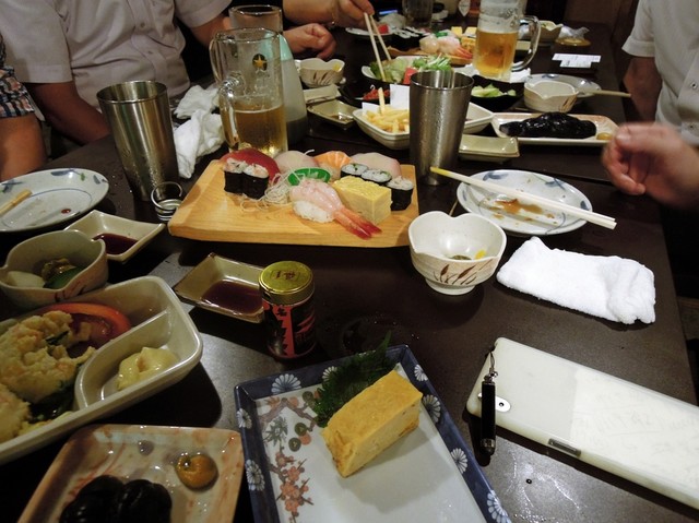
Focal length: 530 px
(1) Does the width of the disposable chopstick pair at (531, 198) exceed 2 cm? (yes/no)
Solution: No.
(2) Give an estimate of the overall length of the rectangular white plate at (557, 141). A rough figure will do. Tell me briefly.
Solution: Roughly 18 cm at its longest.
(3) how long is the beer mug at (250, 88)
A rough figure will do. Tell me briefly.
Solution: I'd guess 15 cm.
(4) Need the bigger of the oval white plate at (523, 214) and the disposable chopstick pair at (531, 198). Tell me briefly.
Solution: The disposable chopstick pair, in real size.
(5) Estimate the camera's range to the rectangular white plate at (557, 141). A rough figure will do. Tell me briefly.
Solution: The depth is 73 cm.
